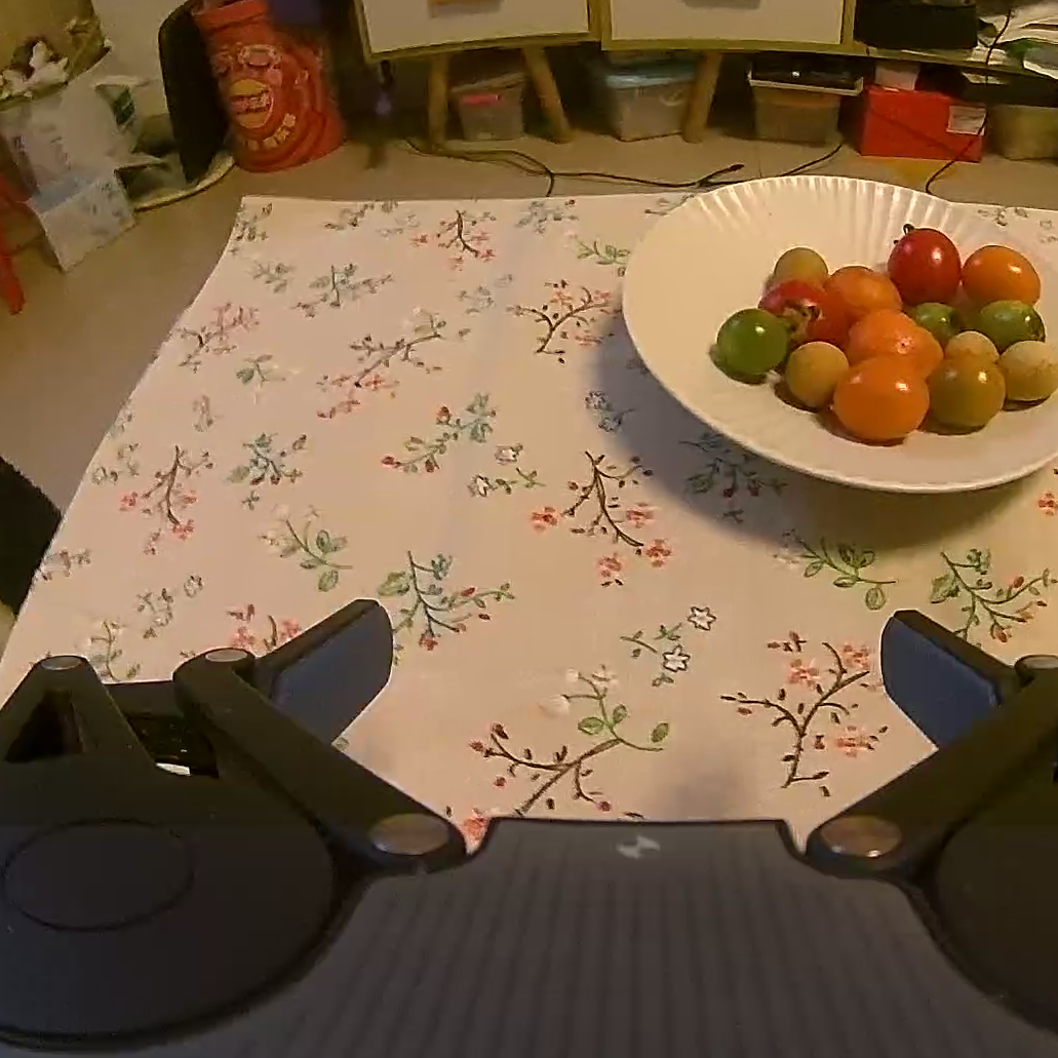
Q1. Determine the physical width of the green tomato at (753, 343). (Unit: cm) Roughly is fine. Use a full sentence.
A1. From the image, the width of the green tomato at (753, 343) is estimated at 3 cm.

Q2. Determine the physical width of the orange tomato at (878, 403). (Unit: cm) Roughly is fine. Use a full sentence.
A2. From the image, the width of the orange tomato at (878, 403) is estimated at 3 cm.

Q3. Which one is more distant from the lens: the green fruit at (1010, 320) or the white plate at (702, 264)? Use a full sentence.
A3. Of the green fruit at (1010, 320) and the white plate at (702, 264), the more remote from the camera is the white plate.

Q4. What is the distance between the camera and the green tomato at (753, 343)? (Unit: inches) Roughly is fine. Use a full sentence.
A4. From the viewpoint of this photo, the green tomato at (753, 343) is 12 in away.

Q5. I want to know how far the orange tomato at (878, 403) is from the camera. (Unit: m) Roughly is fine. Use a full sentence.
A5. From where the picture was taken, the orange tomato at (878, 403) is about 0.27 m away.

